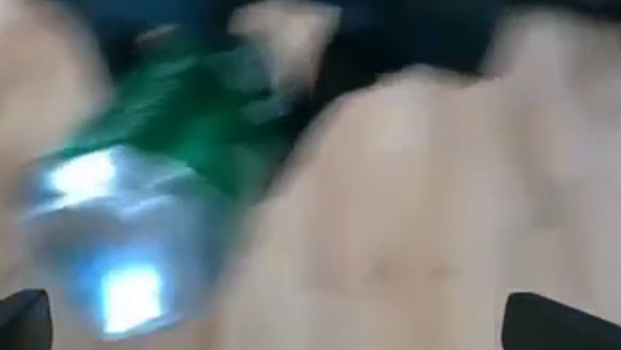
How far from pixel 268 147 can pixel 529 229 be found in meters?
0.271

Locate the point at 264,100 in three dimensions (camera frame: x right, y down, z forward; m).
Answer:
(-0.018, -0.028, 0.238)

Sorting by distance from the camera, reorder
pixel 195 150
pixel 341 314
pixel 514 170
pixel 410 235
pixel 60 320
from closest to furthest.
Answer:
1. pixel 195 150
2. pixel 60 320
3. pixel 341 314
4. pixel 410 235
5. pixel 514 170

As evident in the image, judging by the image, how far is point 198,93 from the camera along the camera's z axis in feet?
0.716

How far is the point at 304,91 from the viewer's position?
0.783ft

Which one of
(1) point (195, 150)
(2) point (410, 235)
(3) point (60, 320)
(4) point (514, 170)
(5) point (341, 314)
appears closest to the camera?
(1) point (195, 150)

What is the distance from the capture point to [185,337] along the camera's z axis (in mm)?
344

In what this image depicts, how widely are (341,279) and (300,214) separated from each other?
49 mm

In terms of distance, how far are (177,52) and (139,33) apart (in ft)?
0.051

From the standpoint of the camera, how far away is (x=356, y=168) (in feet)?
1.422

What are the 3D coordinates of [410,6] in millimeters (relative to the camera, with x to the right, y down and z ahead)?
(30, -51, 200)

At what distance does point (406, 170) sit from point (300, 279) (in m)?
0.116

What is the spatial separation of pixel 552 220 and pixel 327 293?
178mm

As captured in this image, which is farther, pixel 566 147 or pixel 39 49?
pixel 566 147

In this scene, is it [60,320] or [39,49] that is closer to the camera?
[60,320]

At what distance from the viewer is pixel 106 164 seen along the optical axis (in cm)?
19.5

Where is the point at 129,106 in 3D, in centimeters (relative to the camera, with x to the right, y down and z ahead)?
(-6.3, -2.4, 21.3)

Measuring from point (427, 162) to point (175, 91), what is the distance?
0.271 meters

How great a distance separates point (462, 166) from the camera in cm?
45.9

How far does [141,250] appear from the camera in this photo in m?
0.196

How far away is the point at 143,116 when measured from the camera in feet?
0.672

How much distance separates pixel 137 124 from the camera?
0.203m

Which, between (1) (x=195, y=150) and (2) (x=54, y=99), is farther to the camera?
(2) (x=54, y=99)
